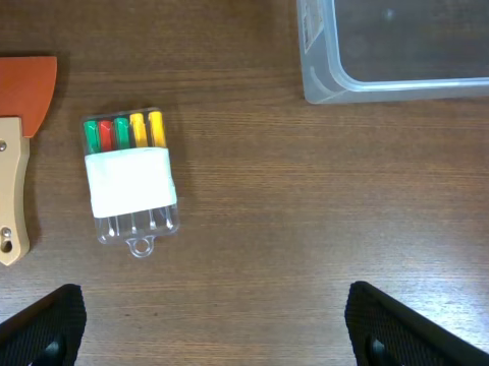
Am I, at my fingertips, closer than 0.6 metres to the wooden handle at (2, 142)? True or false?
True.
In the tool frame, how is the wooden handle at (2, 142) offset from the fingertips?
Left by 0.186 metres, down by 0.021 metres, forward by 0.200 metres.
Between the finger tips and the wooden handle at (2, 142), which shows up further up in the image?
The wooden handle at (2, 142).
